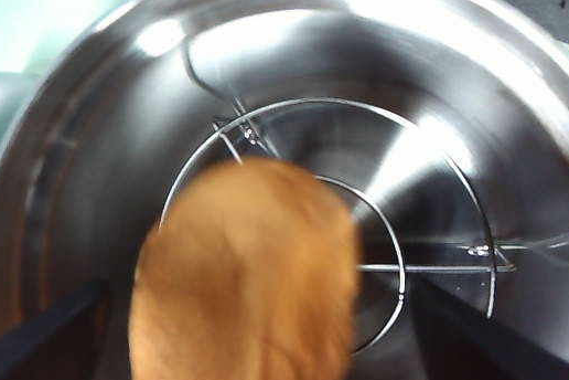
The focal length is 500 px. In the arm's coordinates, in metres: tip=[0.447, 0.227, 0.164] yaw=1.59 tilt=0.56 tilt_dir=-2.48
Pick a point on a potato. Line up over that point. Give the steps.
Potato: pixel (240, 303)
Where the gripper would land: (263, 293)
Gap right in the image ≈ 0.000 m
Gap up in the image ≈ 0.000 m
Image right, in the arm's axes = (cos(yaw), sin(yaw)) = (cos(1.59), sin(1.59)) = (-0.019, 1.000)
Image up, in the arm's axes = (-sin(yaw), cos(yaw)) = (-1.000, -0.019)
Move = gap right × image right + gap up × image up = 0.000 × (-0.019, 1.000) + 0.000 × (-1.000, -0.019) = (0.000, 0.000) m
Goal = tip + move = (0.447, 0.227) + (0.000, 0.000) = (0.447, 0.227) m
Distance to move = √(0.000² + 0.000²) = 0.000 m
Lined up before moving (within 0.02 m)? 0.000 < 0.02, so yes
